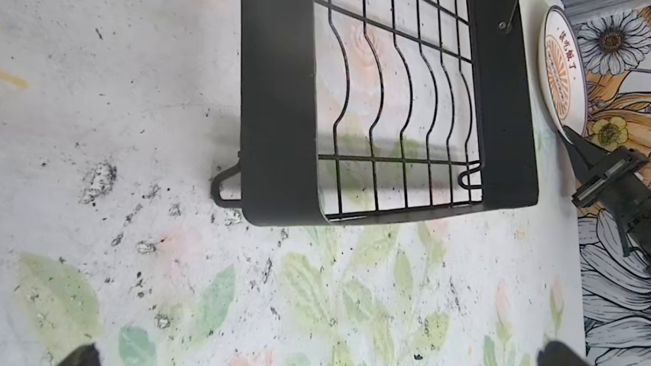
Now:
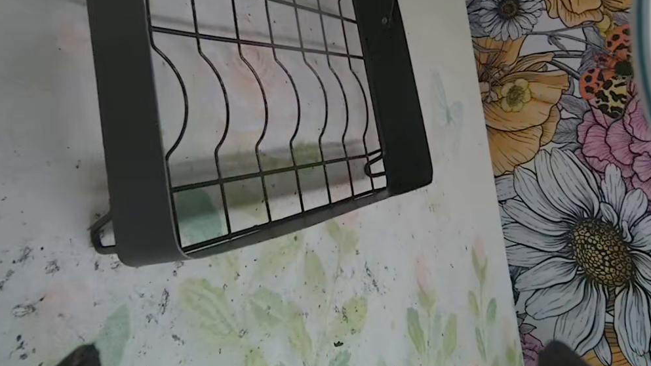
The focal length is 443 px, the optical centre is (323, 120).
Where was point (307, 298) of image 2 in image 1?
[394, 301]
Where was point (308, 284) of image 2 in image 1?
[396, 286]
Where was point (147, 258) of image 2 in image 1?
[275, 218]
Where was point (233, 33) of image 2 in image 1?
[361, 10]
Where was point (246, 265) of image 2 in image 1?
[343, 252]
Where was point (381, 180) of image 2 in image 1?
[477, 193]
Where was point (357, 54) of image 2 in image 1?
[467, 57]
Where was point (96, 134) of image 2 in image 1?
[227, 86]
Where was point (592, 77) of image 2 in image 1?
out of view
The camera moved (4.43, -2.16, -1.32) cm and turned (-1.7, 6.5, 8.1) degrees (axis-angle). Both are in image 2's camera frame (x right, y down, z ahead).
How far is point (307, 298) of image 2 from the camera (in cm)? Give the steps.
Match in image 1: (394, 301)
Lens distortion: small, but non-square pixels can throw off triangulation
Depth by eye ≈ 34.7 cm
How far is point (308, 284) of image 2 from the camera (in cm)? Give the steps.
Match in image 1: (396, 286)
Lens distortion: small, but non-square pixels can throw off triangulation
Depth by eye ≈ 35.1 cm
